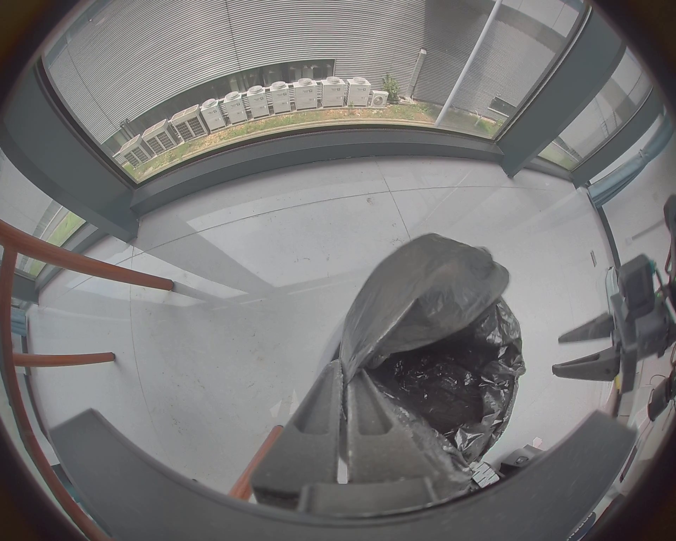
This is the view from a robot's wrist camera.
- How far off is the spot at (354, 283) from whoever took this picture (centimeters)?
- Approx. 39.0 centimetres
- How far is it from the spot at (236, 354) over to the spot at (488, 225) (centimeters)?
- Approx. 77.6 centimetres
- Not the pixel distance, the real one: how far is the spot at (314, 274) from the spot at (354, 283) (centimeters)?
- Approx. 8.7 centimetres
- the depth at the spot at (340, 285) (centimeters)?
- Approx. 38.7 centimetres
